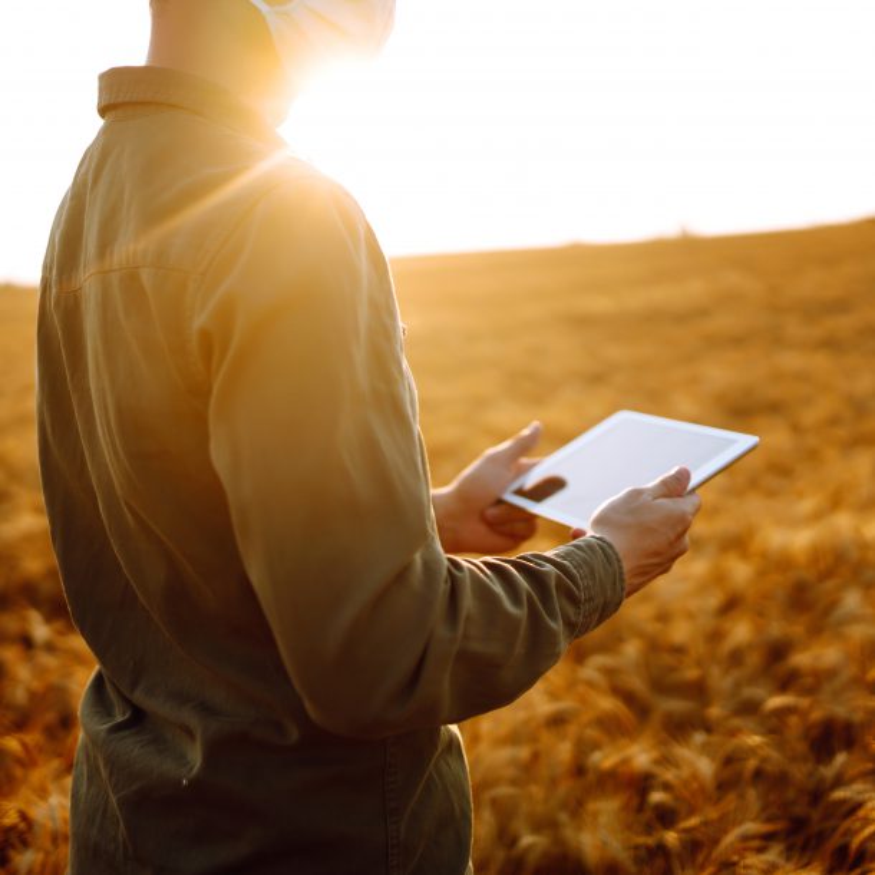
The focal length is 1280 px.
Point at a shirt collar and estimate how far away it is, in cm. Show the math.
Pixel: (180, 98)
Endpoints: (101, 79), (281, 141)
Size in the image = √((281 - 101)² + (141 - 79)²) = 190 px
Physical size ≈ 13.4 cm
Depth = focal length × physical size / size in the image = 1280 × 13.4 / 190 = 90.3 cm
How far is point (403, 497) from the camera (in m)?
0.80
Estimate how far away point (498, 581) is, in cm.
88.2
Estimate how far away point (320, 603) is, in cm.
78.9
